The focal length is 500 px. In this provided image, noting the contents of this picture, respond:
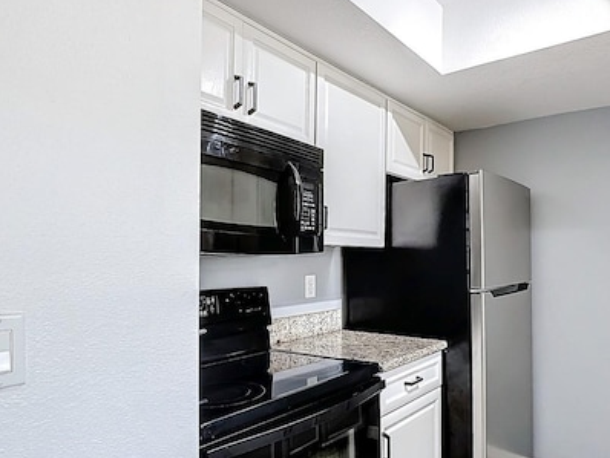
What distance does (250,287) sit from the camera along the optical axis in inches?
82.2

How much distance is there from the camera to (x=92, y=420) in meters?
0.86

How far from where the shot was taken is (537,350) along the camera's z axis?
2.75 meters

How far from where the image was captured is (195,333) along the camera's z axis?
1.05 metres

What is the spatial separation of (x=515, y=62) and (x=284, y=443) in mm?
1728

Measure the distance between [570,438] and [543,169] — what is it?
5.11 feet

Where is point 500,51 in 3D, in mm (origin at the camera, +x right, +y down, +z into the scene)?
(804, -724, 2014)

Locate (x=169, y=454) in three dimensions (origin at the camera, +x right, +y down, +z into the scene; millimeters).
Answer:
(-262, 442, 972)

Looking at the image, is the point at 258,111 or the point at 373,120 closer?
the point at 258,111

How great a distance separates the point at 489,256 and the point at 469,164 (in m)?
1.09

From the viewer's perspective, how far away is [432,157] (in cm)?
290

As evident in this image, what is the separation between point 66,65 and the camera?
2.87 feet

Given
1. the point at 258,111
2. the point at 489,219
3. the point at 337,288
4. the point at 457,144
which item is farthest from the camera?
the point at 457,144

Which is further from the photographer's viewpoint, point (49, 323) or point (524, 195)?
point (524, 195)

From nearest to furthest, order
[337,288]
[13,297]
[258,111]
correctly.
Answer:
[13,297]
[258,111]
[337,288]

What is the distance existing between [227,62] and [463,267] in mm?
1271

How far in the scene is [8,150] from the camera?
0.80 m

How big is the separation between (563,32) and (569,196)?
1.14 m

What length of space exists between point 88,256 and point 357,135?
160 centimetres

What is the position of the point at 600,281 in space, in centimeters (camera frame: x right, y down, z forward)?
(162, 29, 257)

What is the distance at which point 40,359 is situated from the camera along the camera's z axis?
0.81 metres

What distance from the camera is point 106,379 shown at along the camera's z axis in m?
0.89

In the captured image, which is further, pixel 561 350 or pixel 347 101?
pixel 561 350
